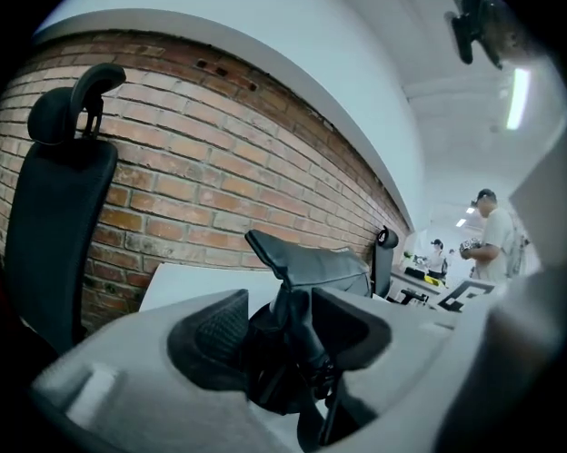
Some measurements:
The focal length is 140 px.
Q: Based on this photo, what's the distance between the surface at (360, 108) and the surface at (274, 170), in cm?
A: Estimated: 48.5 centimeters.
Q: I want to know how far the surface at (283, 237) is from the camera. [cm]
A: Its depth is about 53.7 centimeters.
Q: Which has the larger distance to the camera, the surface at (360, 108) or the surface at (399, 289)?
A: It would be the surface at (399, 289).
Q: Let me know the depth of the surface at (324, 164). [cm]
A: Depth: 57.2 centimeters.
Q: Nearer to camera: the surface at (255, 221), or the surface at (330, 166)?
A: The closer one is the surface at (255, 221).
